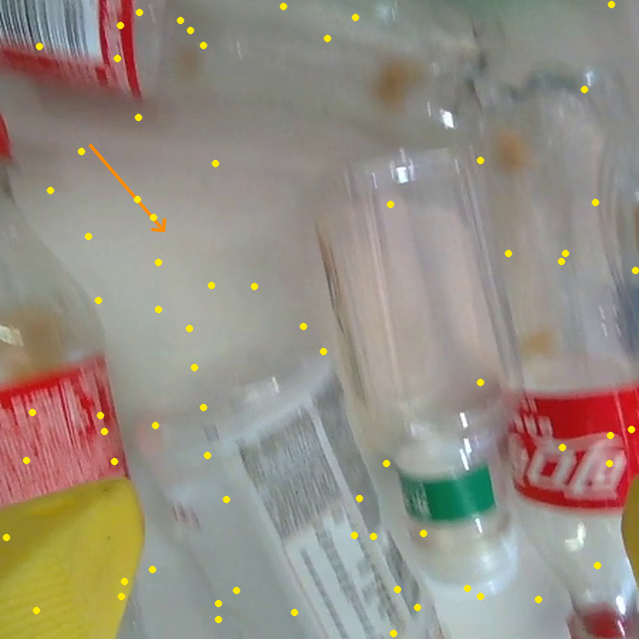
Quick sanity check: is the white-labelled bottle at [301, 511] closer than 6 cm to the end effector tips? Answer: No.
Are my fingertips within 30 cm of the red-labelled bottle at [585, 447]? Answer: Yes.
